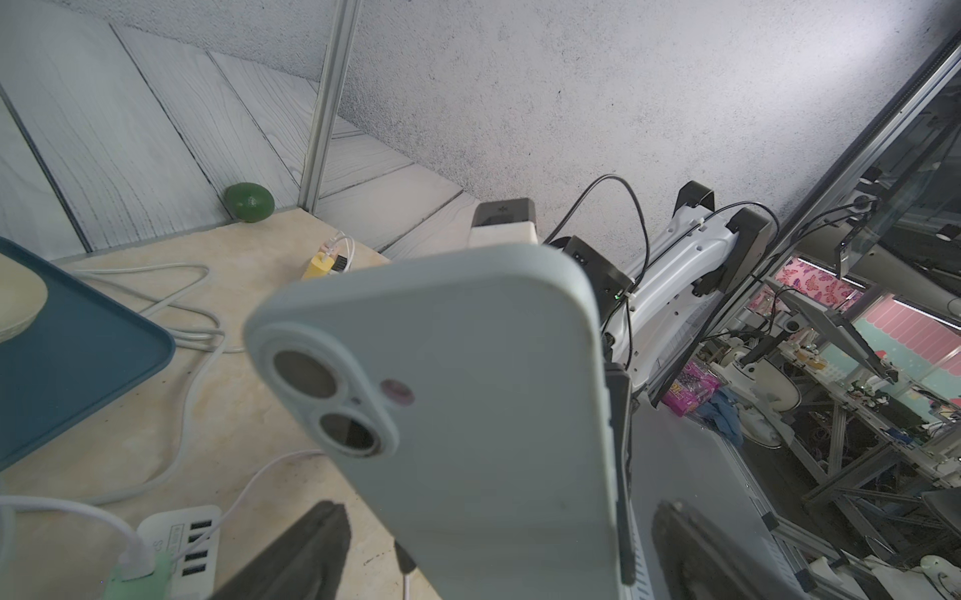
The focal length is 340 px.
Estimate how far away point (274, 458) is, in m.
0.340
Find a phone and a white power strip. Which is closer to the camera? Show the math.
Phone: pixel (432, 363), depth ≈ 6.3 cm
White power strip: pixel (168, 530), depth ≈ 26.4 cm
Depths: 6.3 < 26.4
Answer: phone
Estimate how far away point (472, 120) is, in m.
0.797
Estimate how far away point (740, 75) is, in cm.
62.5
